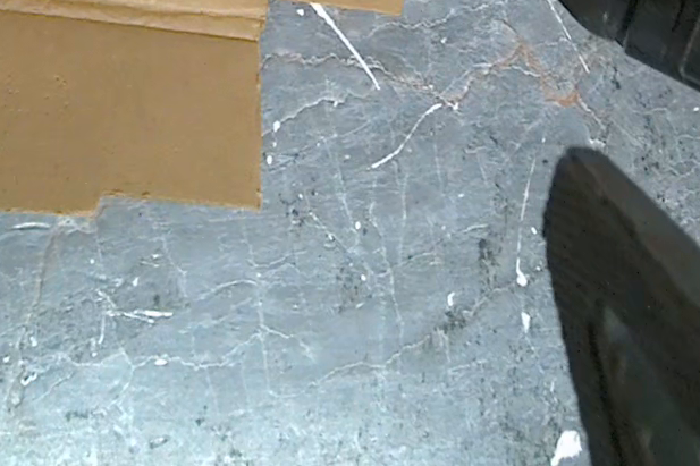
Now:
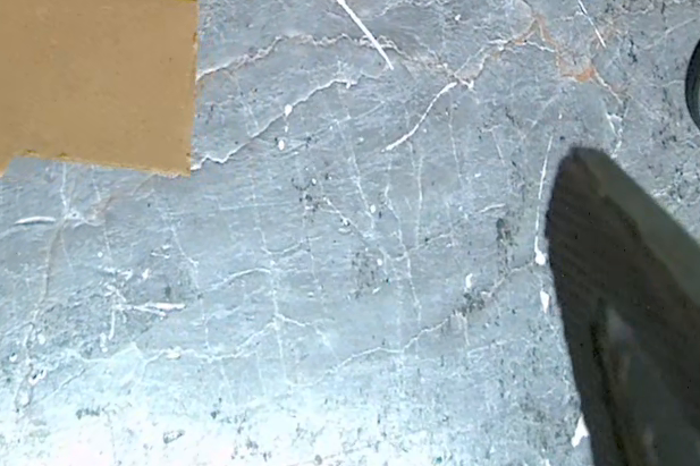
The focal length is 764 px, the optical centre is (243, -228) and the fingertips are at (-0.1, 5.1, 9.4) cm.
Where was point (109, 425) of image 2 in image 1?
[97, 428]
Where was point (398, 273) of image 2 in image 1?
[382, 289]
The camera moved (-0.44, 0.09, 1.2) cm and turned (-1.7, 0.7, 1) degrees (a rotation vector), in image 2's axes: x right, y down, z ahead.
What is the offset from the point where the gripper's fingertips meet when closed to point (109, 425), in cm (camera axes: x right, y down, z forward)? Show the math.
In image 1: (97, 428)
Lens distortion: small
Without the rotation = (97, 428) rotated by (1.7, -0.7, -1) degrees = (102, 393)
Parallax in y = 393 - 425 = -32 px
Pixels from centre = 393 - (-228) = 621 px
Depth = (focal length · move down - pixels from centre · move ahead) / parallax = (764 · 0.09 - 621 · 1.2) / (-32) = (68.76 - 745.2) / (-32) = -676.44 / (-32) = 21.1 cm
Right of the camera ≈ -3.7 cm
Down from the camera ≈ 16.9 cm
From the fingertips = (right, down, depth) - fingertips = (-3.7, 16.9, 21.1) - (-0.1, 5.1, 9.4) = (-3.6, 11.8, 11.7) cm
Between the fingers? no
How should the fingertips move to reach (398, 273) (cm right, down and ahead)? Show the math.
In image 1: (382, 289)
Lens distortion: small
Without the rotation = (382, 289) rotated by (1.7, -0.7, -1) degrees = (378, 253)
Parallax in x = 378 - 398 = -20 px
Pixels from centre = 378 - 243 = 135 px
Depth = (focal length · move right - pixels from centre · move ahead) / parallax = (764 · (-0.44) - 135 · 1.2) / (-20) = (-336.16 - 162) / (-20) = -498.16 / (-20) = 24.9 cm
Right of the camera ≈ 5.1 cm
Down from the camera ≈ 15.3 cm
From the fingertips = (right, down, depth) - fingertips = (5.1, 15.3, 24.9) - (-0.1, 5.1, 9.4) = (5.2, 10.2, 15.5) cm
Between the fingers? no
